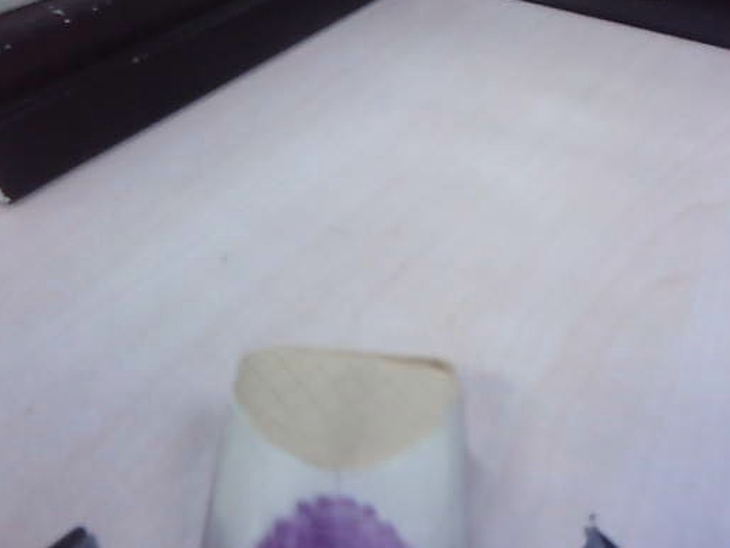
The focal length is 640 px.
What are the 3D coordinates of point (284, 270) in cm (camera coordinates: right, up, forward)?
(-2.7, 0.1, 21.4)

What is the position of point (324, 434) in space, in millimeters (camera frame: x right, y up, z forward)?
(-8, -32, 127)

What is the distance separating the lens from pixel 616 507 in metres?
0.151

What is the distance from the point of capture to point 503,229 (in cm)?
22.8

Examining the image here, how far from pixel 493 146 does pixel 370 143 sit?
0.051 meters

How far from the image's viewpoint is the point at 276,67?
320 millimetres

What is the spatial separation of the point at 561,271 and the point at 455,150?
7.9 centimetres

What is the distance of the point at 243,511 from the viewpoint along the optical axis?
0.117 meters

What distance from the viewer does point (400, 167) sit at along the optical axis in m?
0.257

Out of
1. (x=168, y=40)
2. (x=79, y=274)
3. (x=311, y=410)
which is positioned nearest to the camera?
(x=311, y=410)

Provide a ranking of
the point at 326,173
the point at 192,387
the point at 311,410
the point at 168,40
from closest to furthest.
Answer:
the point at 311,410 → the point at 192,387 → the point at 326,173 → the point at 168,40

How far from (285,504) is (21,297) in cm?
13.4

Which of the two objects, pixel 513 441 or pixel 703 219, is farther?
pixel 703 219

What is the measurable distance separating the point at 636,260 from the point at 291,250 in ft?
0.386

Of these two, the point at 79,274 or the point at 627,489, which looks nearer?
the point at 627,489

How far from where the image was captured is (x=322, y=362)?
5.50 inches

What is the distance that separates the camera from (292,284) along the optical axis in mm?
209

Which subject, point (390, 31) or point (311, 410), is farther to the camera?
point (390, 31)

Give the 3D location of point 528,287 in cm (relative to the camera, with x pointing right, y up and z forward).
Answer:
(5.3, -0.4, 20.6)

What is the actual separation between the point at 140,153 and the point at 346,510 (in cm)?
19.6

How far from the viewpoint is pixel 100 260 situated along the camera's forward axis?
0.718 ft

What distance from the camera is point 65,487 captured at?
0.159 meters

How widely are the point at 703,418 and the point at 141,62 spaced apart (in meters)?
0.247
